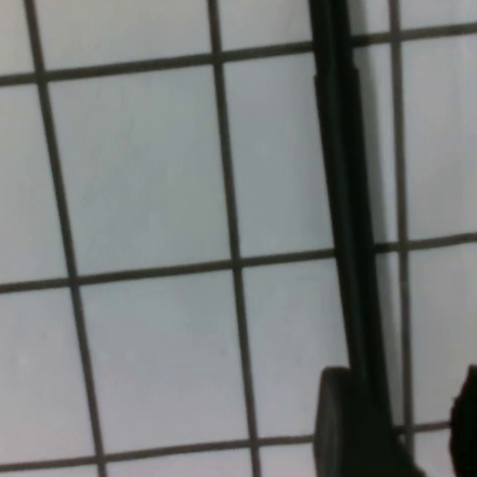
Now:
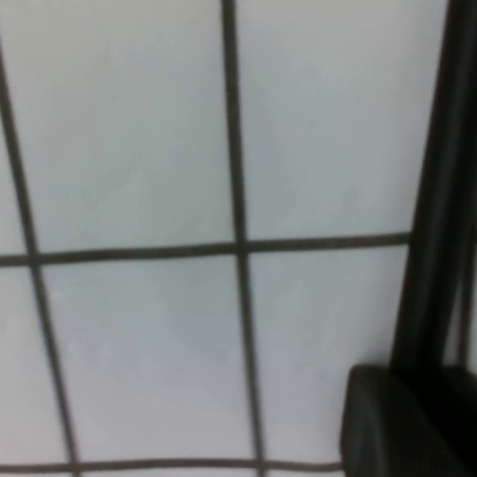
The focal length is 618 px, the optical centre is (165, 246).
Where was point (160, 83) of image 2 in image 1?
[143, 157]
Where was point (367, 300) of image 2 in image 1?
[297, 320]
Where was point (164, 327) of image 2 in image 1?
[142, 349]
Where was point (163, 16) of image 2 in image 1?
[146, 111]
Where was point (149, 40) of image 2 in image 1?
[135, 127]
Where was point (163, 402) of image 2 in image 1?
[140, 415]
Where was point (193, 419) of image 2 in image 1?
[164, 428]
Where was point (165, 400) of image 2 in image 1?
[142, 413]
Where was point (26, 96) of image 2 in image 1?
[38, 167]
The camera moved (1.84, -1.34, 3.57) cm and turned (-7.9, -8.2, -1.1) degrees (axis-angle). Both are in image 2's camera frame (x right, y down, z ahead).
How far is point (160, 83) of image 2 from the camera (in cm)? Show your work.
Same point in image 1: (143, 157)
Lens distortion: small
Without the rotation = (143, 157) rotated by (7.9, 8.2, 1.1) degrees = (235, 67)
Parallax in x = 235 - 160 = 75 px
Pixels from centre = 235 - 165 = 70 px
Depth = (focal length × move right - pixels from centre × move ahead) / parallax = (618 × 1.84 - 70 × 3.57) / 75 = (1137.12 - 249.9) / 75 = 887.22 / 75 = 11.8 cm
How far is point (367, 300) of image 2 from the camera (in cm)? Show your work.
Same point in image 1: (297, 320)
Lens distortion: small
Without the rotation = (297, 320) rotated by (7.9, 8.2, 1.1) degrees = (391, 239)
Parallax in y = 239 - 300 = -61 px
Pixels from centre = 239 - 246 = -7 px
Depth = (focal length × move down - pixels from centre × move ahead) / parallax = (618 × (-1.34) - (-7) × 3.57) / (-61) = (-828.12 - (-24.99)) / (-61) = -803.13 / (-61) = 13.2 cm
